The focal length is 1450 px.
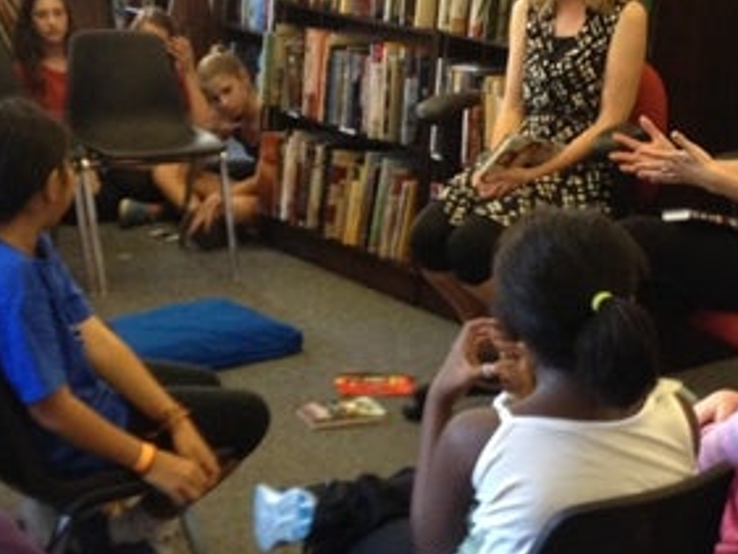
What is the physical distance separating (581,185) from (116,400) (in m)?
1.54

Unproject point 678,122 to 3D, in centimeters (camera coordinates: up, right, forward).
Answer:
(40, 80, 369)

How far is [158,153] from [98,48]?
0.45 meters

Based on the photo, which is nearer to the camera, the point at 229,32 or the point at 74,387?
the point at 74,387

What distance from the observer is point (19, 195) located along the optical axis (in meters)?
2.18

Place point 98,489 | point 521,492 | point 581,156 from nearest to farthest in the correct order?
point 521,492 → point 98,489 → point 581,156

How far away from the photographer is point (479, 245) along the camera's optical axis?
3419 millimetres

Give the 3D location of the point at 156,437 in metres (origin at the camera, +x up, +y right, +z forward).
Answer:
(-0.25, -0.33, 2.32)

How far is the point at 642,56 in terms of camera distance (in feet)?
11.3

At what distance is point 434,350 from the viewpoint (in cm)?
412

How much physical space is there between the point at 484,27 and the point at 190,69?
1374 millimetres

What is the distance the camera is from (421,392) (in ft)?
11.9

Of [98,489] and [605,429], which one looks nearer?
[605,429]

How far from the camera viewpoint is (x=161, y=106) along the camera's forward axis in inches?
191

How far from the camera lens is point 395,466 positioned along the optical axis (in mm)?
3277

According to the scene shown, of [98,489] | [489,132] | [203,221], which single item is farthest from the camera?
[203,221]

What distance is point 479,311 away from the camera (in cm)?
373

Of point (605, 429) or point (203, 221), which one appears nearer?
point (605, 429)

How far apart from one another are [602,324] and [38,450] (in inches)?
37.5

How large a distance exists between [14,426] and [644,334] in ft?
3.10

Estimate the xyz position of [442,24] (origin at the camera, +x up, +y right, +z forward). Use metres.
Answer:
(0.75, 0.22, 4.33)

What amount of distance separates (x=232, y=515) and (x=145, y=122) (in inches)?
83.0

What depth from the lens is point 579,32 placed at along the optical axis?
3524mm
